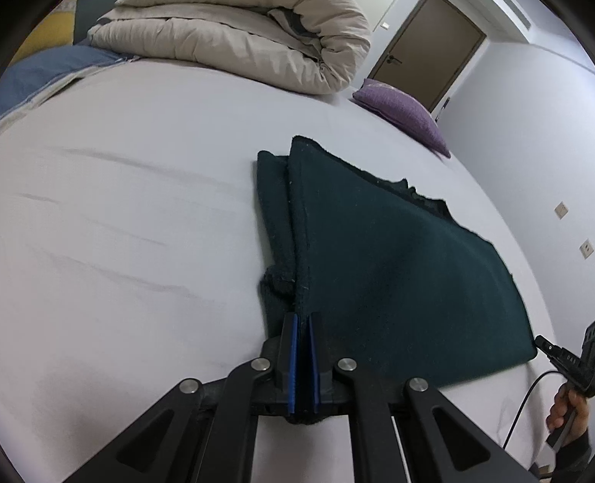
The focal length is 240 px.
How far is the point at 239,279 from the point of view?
141 mm

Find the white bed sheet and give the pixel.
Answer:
[128, 230]

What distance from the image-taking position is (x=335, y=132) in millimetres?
385

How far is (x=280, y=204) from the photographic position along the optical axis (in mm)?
182

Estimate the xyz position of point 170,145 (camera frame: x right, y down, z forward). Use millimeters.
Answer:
(-127, -98, 196)

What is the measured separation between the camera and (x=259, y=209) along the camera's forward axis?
0.19 meters

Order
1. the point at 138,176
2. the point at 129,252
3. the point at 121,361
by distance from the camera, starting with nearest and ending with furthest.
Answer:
the point at 121,361
the point at 129,252
the point at 138,176

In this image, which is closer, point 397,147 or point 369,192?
point 369,192

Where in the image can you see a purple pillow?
[400, 108]

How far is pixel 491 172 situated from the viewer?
4.560ft

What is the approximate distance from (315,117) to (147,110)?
29.7 centimetres

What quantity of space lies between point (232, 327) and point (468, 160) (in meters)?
2.40

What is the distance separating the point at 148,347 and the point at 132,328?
0.045 ft

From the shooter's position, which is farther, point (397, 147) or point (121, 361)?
point (397, 147)

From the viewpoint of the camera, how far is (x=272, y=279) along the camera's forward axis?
13.9 cm

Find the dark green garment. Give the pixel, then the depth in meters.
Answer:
[396,268], 0.185 meters

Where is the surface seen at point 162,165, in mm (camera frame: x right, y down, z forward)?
(-120, -70, 175)

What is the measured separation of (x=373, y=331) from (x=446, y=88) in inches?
123.37

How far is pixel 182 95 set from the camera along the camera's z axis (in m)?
0.28

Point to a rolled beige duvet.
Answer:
[239,36]

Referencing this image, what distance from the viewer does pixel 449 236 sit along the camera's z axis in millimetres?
277
